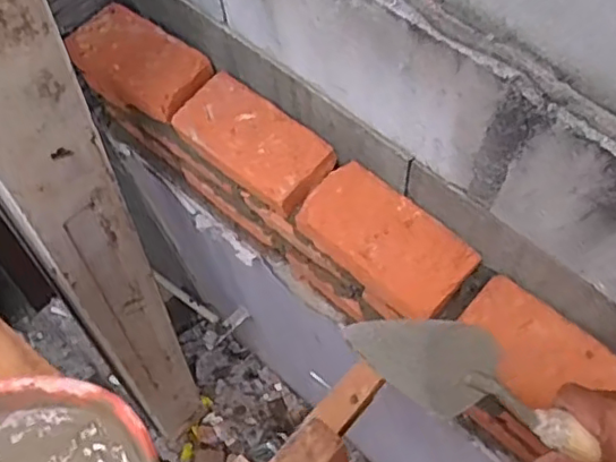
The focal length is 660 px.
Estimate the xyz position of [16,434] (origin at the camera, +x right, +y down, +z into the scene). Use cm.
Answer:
(-26.0, 18.1, 60.6)

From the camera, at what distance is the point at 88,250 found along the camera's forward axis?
977mm

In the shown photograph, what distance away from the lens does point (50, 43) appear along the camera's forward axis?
677 mm

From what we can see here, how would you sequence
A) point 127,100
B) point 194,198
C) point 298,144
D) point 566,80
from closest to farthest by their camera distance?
1. point 566,80
2. point 298,144
3. point 127,100
4. point 194,198

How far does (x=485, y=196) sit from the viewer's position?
678 mm

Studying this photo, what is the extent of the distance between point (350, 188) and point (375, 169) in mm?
42

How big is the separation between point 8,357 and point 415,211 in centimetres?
50.5

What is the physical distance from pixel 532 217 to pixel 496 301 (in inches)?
5.23

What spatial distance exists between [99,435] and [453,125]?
0.435 meters

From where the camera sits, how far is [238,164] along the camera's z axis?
843mm

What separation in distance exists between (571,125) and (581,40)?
6.7 cm

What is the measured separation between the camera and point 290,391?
222.4 centimetres

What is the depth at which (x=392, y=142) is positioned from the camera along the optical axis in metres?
0.737

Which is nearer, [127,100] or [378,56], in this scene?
[378,56]

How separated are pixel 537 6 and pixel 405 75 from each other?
0.534ft

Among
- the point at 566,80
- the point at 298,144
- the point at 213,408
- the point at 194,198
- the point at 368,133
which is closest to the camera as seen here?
the point at 566,80

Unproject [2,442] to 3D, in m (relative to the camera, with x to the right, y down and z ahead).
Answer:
(-0.272, 0.188, 0.605)

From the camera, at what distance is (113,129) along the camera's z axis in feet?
3.888

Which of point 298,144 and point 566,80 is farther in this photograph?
point 298,144

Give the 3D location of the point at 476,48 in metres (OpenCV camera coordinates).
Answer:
(0.137, -0.149, 0.530)

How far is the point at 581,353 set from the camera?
0.693 metres

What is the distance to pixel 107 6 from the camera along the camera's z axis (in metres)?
1.004

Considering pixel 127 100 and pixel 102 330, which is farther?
pixel 102 330
